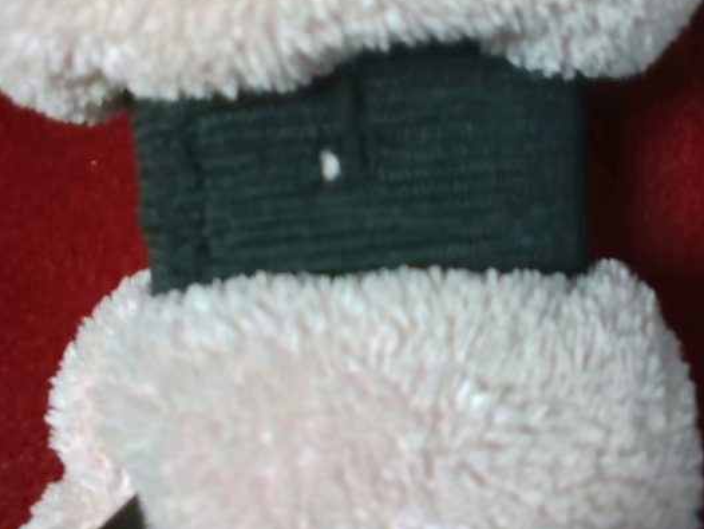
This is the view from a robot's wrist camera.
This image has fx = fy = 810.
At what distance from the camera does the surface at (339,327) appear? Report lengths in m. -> 0.070
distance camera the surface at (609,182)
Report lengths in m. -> 0.112
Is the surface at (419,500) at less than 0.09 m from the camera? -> yep
